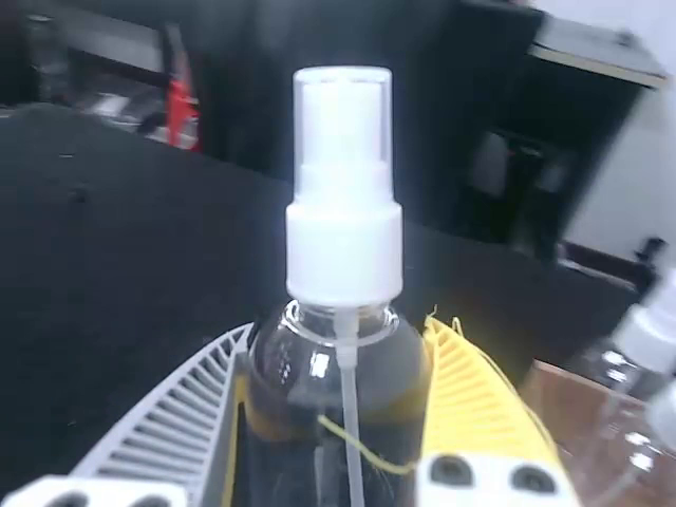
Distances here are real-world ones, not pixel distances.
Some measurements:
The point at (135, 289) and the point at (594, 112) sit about 118.5cm from each other.
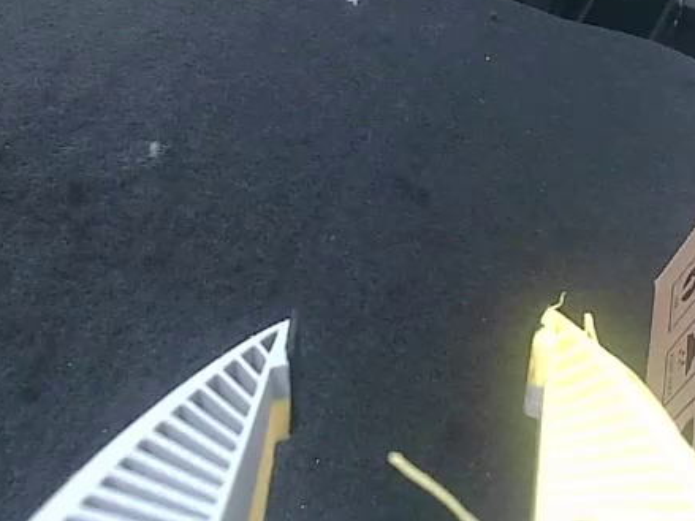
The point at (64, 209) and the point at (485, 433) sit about 19.6cm from each other.
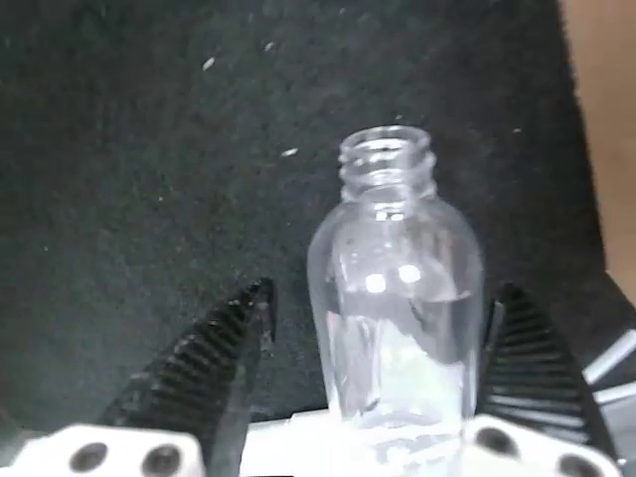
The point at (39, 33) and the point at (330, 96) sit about 7.0cm from each other.
